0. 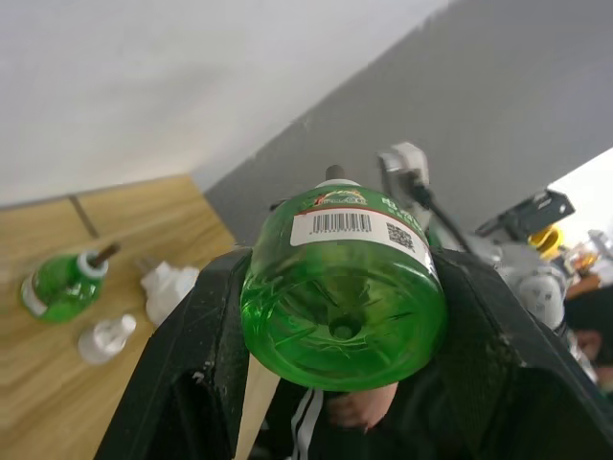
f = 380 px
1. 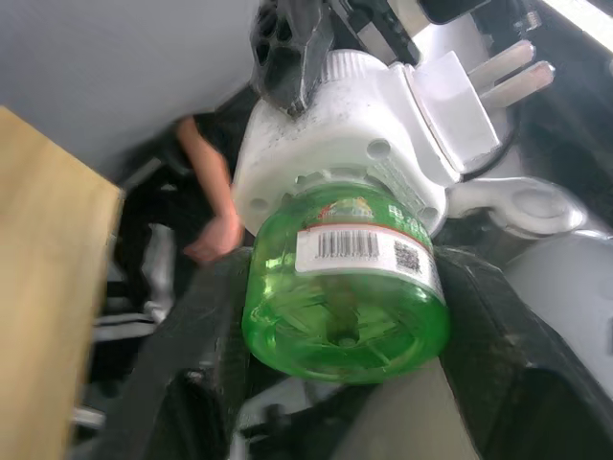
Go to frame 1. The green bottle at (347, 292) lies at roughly 0.07 m from the camera.
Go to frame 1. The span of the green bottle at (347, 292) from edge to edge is 0.04 m.
